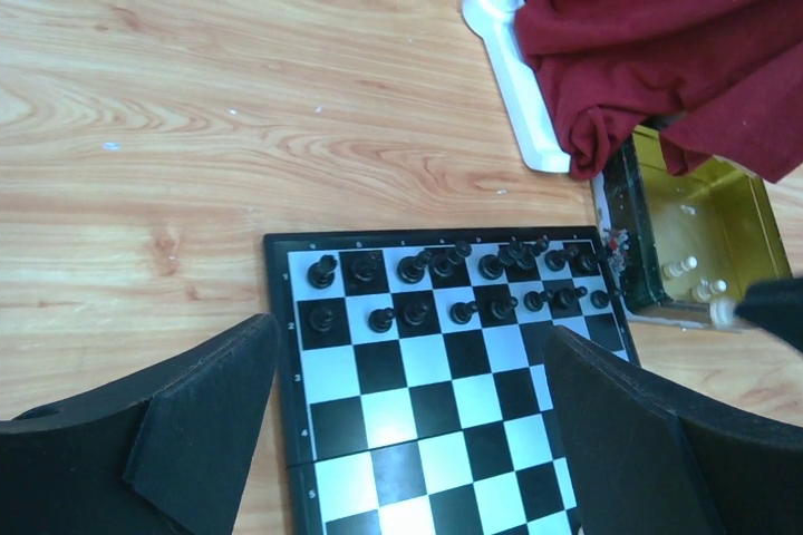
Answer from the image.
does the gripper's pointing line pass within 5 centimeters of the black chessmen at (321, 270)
No.
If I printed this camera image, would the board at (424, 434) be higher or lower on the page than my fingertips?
Lower.
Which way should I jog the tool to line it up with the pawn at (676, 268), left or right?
Right.
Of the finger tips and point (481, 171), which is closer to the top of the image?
Point (481, 171).
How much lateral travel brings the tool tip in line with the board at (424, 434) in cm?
0.8 centimeters to the right.
